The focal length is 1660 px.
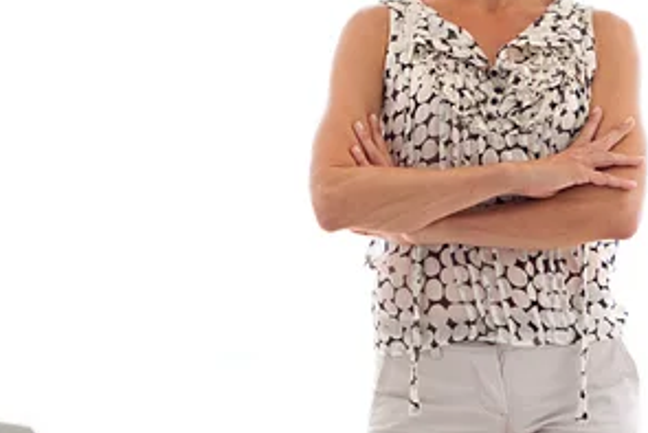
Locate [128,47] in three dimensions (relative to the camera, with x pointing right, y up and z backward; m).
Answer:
(-0.48, 0.42, -4.04)

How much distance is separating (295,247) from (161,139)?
0.42m

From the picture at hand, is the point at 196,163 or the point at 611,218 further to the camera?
the point at 196,163

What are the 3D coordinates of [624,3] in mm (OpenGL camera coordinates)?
(727, 517, -4057)

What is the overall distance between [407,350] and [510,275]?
7.3 inches

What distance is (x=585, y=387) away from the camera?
236 centimetres

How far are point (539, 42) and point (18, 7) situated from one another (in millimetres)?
1847

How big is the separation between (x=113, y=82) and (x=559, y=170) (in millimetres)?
1863

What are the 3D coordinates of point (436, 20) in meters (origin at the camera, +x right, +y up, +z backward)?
(0.17, 0.30, -2.54)

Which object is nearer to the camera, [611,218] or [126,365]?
[611,218]

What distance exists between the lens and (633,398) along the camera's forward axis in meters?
2.41

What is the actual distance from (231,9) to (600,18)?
5.26ft

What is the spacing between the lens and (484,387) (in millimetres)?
2351

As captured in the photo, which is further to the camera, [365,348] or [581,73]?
[365,348]

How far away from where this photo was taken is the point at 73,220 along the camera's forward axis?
405cm

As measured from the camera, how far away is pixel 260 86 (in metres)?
4.07

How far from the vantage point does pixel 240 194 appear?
13.4 ft

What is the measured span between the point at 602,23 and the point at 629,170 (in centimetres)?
25

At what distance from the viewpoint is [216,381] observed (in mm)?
4112

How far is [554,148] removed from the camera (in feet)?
8.27

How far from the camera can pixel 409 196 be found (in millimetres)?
2374
